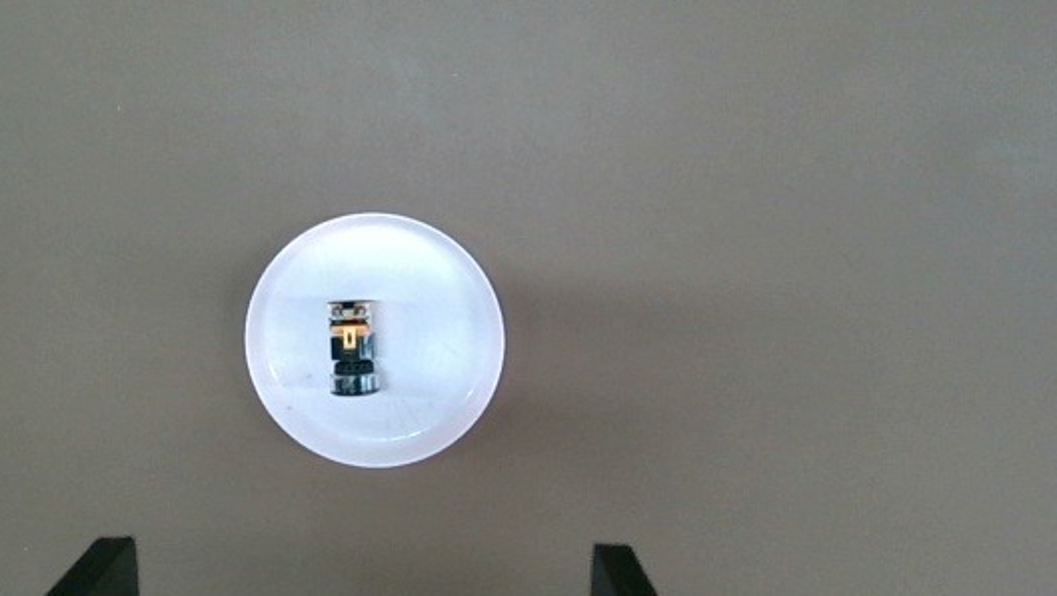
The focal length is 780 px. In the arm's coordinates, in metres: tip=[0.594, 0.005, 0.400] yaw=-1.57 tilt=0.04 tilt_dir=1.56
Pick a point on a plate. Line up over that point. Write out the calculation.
Plate: pixel (446, 337)
Spot straight below the gripper: (421, 300)
Offset right in the image: about 0.017 m
Offset up in the image: about -0.027 m
Image right, in the arm's axes = (cos(yaw), sin(yaw)) = (cos(-1.57), sin(-1.57)) = (0.001, -1.000)
Image up, in the arm's axes = (-sin(yaw), cos(yaw)) = (1.000, 0.001)
Move = offset right * image right + offset up * image up = 0.017 * (0.001, -1.000) + (-0.027) * (1.000, 0.001) = (-0.027, -0.017) m
Target = tip + move = (0.594, 0.005) + (-0.027, -0.017) = (0.567, -0.012) m
Distance to move = sqrt((-0.027)^2 + (-0.017)^2) = 0.032 m
Already lined up (within 0.02 m)? 0.032 >= 0.02, so no
